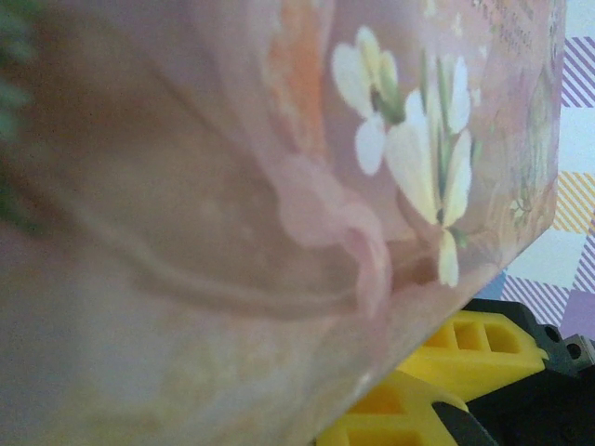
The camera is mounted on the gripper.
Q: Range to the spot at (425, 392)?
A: about 6.5 centimeters
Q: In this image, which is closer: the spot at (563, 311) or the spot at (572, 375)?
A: the spot at (572, 375)
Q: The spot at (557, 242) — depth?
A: about 54.3 centimeters
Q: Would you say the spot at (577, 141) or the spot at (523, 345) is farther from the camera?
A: the spot at (577, 141)
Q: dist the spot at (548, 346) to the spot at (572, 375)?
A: about 1.1 centimeters
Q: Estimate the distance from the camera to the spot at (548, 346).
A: about 12.6 centimeters
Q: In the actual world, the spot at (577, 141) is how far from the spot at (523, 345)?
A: about 52.2 centimeters
